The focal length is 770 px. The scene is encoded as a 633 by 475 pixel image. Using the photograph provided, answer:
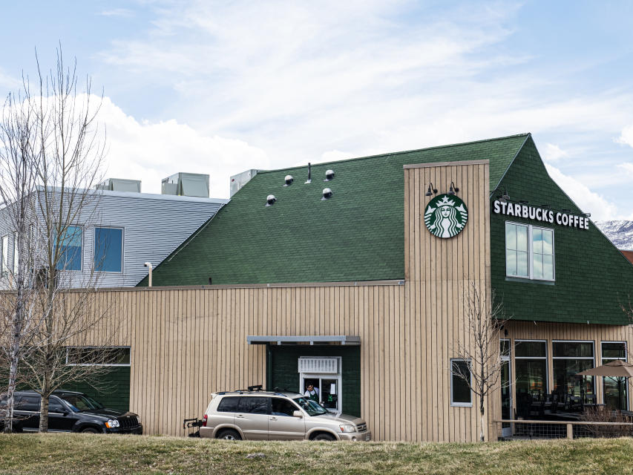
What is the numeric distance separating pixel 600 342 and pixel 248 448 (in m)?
16.5

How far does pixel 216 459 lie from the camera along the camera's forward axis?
51.1 feet

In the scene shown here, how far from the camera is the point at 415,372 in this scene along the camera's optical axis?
21.5m

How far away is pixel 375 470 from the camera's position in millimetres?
14560

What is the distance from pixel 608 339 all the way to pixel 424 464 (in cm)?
1579

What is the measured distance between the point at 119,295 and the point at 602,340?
17109mm

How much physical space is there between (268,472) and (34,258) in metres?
9.20

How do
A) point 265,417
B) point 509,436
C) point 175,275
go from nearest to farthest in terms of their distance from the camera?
1. point 265,417
2. point 509,436
3. point 175,275

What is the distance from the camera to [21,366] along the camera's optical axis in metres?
23.8

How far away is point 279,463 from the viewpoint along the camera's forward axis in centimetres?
1513

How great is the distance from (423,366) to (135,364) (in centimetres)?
943

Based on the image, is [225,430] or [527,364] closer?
[225,430]

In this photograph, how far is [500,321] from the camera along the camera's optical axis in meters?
22.3

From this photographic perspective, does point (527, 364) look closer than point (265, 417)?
No

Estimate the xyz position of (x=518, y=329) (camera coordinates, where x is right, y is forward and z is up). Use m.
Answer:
(6.59, 25.31, -3.02)

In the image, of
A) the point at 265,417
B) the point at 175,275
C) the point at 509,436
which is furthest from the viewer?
the point at 175,275

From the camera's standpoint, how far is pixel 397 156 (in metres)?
29.5

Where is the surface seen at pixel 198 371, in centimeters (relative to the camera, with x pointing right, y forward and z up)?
(-369, 2413, -419)

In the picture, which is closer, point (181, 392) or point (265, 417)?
point (265, 417)

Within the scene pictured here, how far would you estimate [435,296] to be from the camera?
21.6 m

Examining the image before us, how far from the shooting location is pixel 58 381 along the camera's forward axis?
24.0 metres

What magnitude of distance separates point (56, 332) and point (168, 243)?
10746mm

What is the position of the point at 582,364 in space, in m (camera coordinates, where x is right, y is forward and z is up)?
(9.42, 27.50, -4.49)
